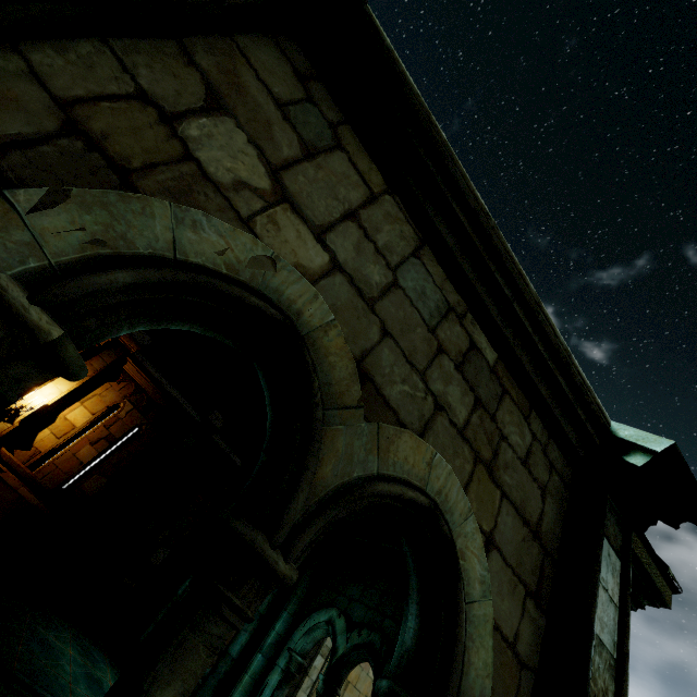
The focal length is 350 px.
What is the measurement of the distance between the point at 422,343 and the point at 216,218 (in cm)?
116

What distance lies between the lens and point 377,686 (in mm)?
1540

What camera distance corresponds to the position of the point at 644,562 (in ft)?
11.0

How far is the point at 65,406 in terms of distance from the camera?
33.4ft

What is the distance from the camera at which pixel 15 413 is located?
918cm

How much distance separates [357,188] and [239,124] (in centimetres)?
65

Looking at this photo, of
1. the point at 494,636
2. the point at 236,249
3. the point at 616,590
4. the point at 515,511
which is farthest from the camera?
the point at 616,590

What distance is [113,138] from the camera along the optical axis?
1155 mm

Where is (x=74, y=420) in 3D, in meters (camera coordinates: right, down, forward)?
(-8.03, 2.12, 10.22)

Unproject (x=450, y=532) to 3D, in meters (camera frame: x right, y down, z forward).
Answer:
(0.48, 0.87, 1.65)

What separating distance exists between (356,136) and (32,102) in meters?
1.47

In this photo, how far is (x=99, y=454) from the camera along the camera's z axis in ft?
34.0

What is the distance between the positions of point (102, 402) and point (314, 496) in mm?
12093

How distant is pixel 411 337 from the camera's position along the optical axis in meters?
1.85

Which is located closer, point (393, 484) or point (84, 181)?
point (84, 181)

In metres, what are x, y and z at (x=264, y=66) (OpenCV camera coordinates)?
(-0.41, -1.36, 1.68)

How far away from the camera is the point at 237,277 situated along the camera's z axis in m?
1.31

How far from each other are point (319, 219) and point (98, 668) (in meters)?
9.75

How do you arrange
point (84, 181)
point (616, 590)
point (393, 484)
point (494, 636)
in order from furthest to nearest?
1. point (616, 590)
2. point (494, 636)
3. point (393, 484)
4. point (84, 181)

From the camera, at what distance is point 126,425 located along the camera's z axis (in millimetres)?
10977

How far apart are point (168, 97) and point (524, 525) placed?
8.97 feet

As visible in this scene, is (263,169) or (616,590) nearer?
(263,169)

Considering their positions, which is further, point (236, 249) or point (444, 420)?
point (444, 420)
